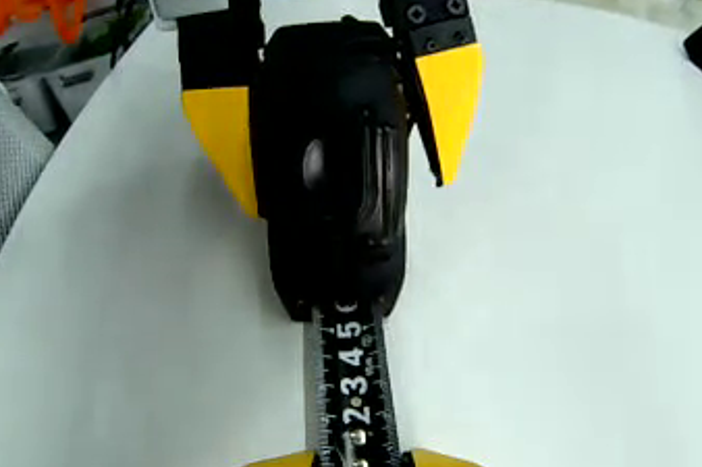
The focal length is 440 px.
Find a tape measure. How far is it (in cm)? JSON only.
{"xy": [360, 453], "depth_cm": 11.6}
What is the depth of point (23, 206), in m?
0.208
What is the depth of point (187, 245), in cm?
18.7
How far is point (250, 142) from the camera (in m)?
0.134
